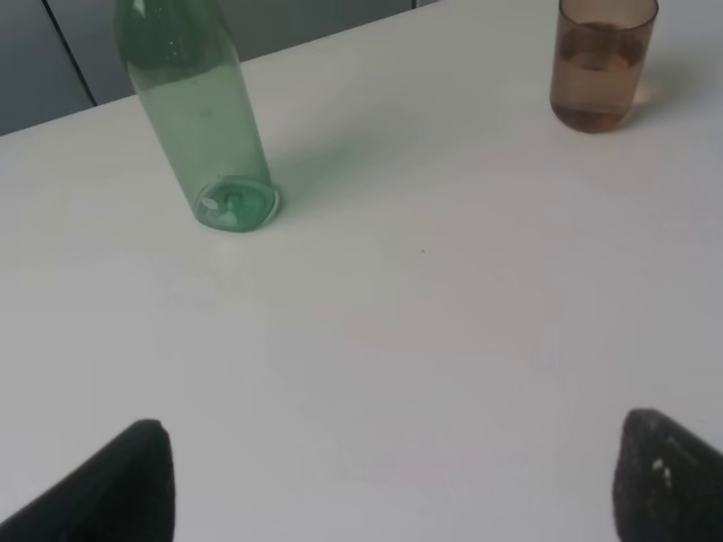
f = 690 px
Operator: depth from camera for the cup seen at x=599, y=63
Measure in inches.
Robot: 18.8 inches
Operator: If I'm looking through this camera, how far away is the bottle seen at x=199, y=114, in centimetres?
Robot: 41.5 centimetres
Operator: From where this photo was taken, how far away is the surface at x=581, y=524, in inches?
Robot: 13.3 inches
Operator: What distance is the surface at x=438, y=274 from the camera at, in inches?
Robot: 17.7 inches
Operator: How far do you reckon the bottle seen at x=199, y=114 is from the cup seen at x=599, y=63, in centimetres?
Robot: 27.3 centimetres
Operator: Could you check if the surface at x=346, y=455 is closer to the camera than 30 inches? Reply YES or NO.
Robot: YES
